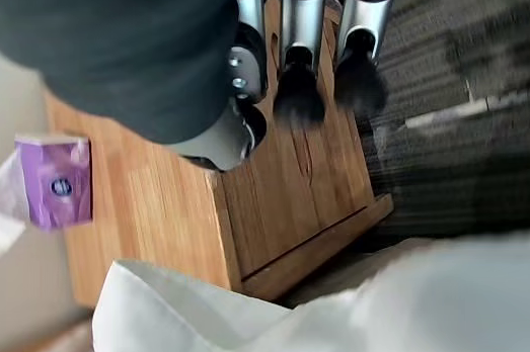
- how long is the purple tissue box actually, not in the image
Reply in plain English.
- Measured end to end, the purple tissue box is approximately 12.1 centimeters.
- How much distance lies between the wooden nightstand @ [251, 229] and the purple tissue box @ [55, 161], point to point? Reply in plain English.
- Straight-line distance, the wooden nightstand @ [251, 229] to the purple tissue box @ [55, 161]: 25.7 centimeters.
